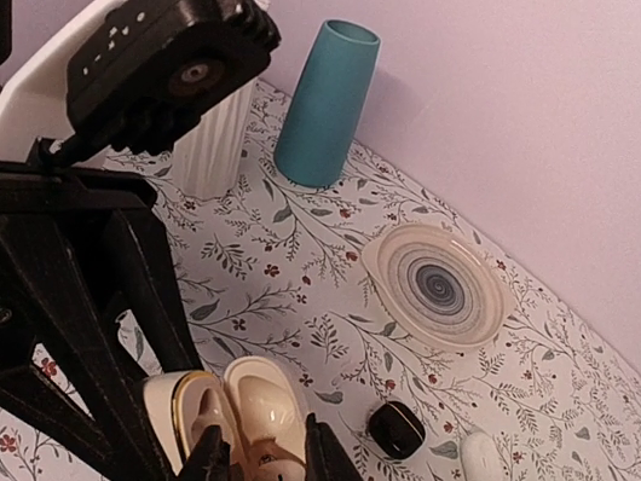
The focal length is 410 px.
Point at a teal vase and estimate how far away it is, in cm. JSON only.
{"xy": [329, 96], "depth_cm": 45.8}
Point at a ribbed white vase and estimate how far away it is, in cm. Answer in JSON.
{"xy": [206, 156], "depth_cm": 44.9}
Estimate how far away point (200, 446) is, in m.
0.080
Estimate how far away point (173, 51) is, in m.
0.083
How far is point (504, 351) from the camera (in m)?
0.429
